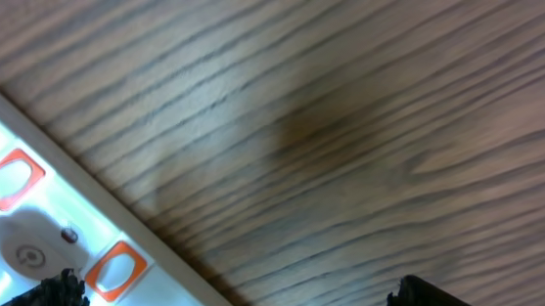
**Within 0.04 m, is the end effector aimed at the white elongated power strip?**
no

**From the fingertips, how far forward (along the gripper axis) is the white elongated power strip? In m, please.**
0.030

